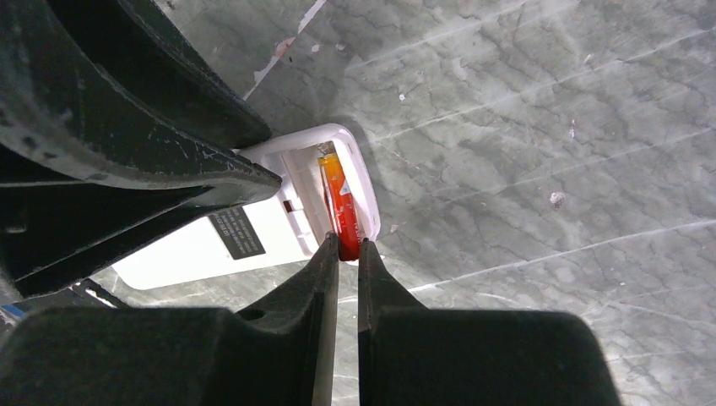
Operator: How far across, left or right, is the dark label from the jaws? Tell me briefly.
Robot: 5.1 centimetres to the left, roughly.
Operator: What is the current distance between the fingertips and the reddish-orange battery? Tell me briefly.
Robot: Something like 2.1 centimetres.
Operator: Forward distance along the gripper's axis, fingertips to the dark label? Tell me briefly.
Robot: Approximately 1.2 centimetres.
